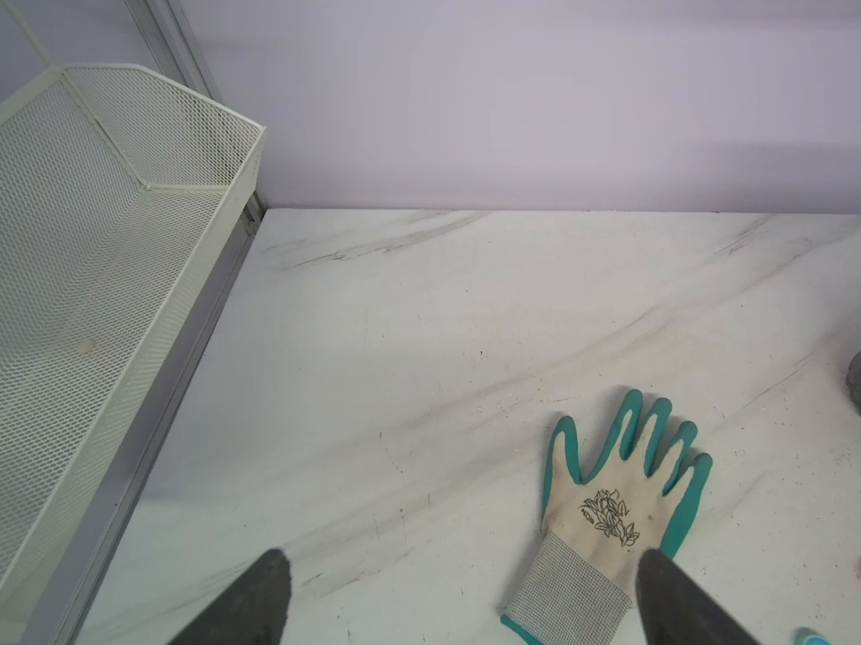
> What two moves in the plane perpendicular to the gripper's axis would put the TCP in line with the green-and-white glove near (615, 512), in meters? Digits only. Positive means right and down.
[0.12, 0.18]
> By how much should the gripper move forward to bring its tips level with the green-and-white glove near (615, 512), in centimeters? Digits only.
17
